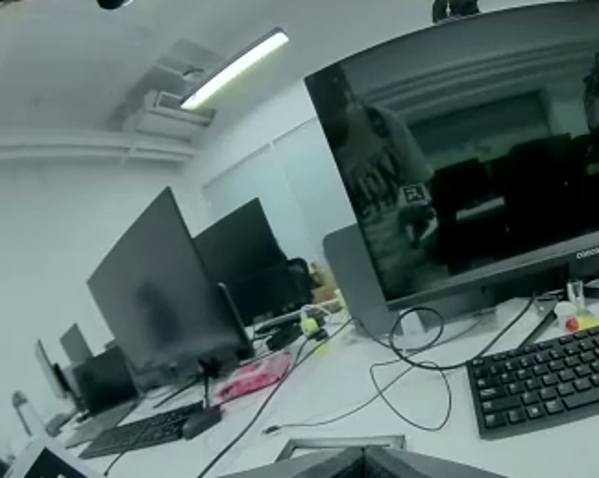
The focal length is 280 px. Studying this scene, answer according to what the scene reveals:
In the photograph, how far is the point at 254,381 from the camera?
544 millimetres

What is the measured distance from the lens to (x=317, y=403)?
392 mm

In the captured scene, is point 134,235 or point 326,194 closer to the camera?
point 134,235

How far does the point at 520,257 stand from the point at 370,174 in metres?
0.231

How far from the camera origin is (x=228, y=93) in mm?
3410

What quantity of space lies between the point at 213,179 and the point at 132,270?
3.132 metres

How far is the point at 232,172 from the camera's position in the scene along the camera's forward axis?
350.5cm

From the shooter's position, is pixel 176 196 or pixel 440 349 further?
pixel 176 196

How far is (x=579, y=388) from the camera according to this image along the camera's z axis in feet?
0.493

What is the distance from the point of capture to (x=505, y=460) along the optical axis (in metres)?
0.142

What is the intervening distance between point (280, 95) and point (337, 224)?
157.3cm

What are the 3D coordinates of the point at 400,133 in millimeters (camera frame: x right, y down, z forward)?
(124, -141, 351)

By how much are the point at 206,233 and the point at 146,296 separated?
15.25 inches

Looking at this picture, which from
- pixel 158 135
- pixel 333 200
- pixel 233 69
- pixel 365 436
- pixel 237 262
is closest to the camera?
pixel 365 436

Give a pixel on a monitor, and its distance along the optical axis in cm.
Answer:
(516,155), 29.1 cm

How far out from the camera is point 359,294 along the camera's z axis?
1.780 ft

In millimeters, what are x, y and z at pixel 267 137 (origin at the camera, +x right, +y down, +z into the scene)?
(-377, -1141, 3245)

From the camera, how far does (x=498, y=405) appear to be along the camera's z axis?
192mm
